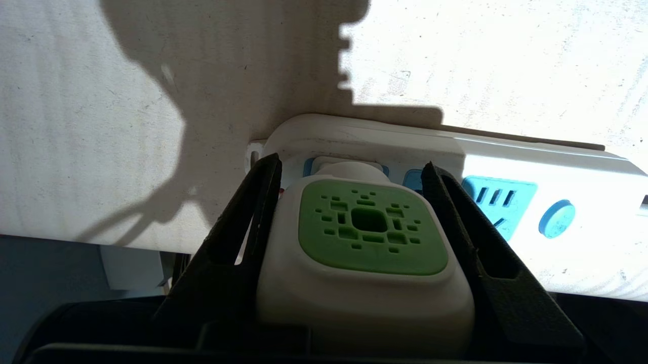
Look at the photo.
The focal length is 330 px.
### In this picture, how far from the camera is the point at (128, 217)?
187 mm

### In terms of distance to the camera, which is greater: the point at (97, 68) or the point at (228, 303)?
The point at (97, 68)

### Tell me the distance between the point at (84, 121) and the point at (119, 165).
26 mm

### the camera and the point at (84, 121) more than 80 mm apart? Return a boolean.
True

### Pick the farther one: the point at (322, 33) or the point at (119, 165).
The point at (119, 165)

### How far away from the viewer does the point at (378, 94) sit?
150 mm

